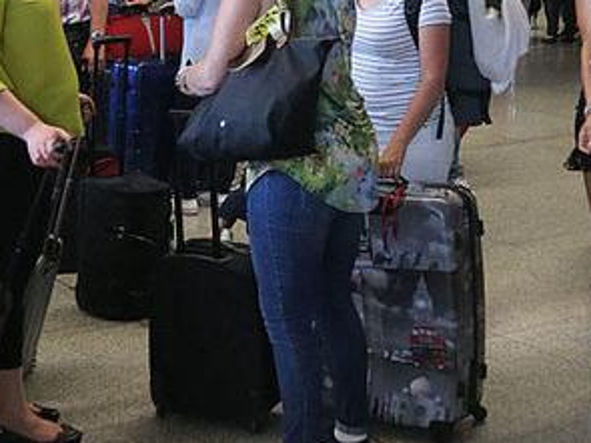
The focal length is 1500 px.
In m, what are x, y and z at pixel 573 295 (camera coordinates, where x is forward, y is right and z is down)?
(5.76, 1.07, 0.28)

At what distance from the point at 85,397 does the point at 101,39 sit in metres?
1.82

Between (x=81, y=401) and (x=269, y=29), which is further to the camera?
(x=81, y=401)

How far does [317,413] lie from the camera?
382cm

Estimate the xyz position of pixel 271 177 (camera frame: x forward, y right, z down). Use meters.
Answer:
(3.58, -0.06, -0.11)

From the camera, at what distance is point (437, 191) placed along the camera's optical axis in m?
4.12

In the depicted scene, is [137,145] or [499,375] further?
[137,145]

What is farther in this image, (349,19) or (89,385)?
(89,385)

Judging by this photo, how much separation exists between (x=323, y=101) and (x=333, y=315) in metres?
0.60

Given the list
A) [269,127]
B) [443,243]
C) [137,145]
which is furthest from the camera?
[137,145]

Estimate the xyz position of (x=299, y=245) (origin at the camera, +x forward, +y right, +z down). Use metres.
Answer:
(3.60, 0.01, 0.06)

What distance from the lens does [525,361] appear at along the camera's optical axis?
196 inches

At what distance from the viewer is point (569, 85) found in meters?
11.8

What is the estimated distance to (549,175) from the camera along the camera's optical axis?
321 inches

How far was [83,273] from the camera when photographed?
18.0 ft

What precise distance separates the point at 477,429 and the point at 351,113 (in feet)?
3.96

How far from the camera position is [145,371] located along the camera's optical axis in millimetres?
4861

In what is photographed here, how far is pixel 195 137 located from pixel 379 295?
36.2 inches

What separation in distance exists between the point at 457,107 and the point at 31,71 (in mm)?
1352

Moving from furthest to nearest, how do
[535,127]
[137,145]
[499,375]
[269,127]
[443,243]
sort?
[535,127]
[137,145]
[499,375]
[443,243]
[269,127]

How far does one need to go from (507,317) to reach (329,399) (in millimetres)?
1416

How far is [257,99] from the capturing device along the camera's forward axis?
3457 mm

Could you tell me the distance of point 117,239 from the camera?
17.7ft
